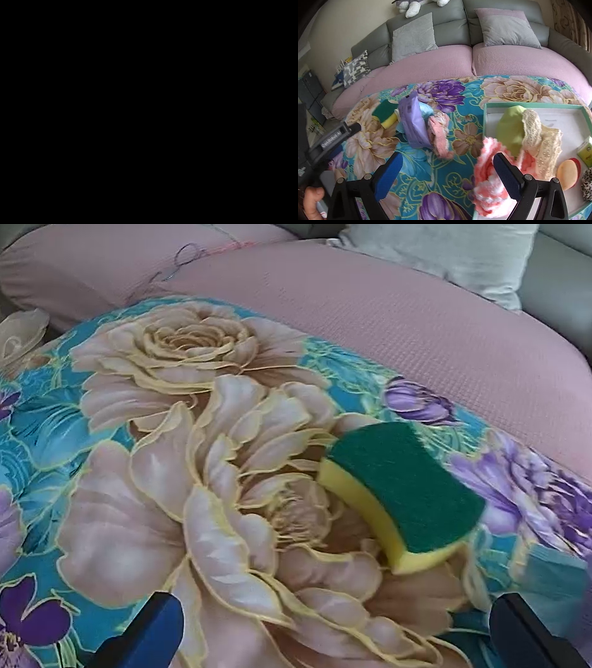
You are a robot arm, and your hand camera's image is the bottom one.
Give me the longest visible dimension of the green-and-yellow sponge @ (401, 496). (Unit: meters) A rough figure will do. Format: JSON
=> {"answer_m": 0.10}
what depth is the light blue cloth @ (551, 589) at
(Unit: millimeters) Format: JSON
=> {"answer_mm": 188}
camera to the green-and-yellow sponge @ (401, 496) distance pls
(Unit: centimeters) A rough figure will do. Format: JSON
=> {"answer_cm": 22}
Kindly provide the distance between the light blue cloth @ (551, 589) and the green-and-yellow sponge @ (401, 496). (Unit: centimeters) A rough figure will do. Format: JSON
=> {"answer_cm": 10}
